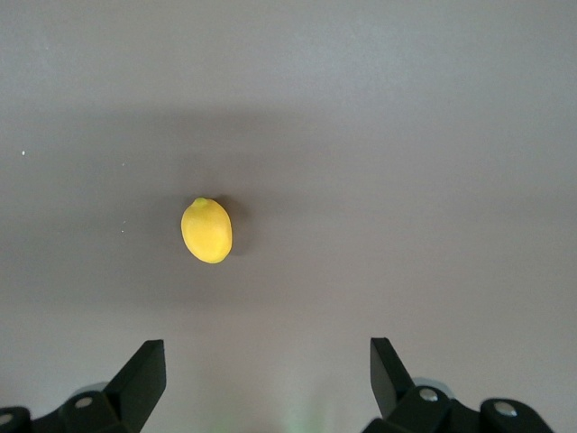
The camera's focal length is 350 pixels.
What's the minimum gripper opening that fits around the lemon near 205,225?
approx. 6.3 cm
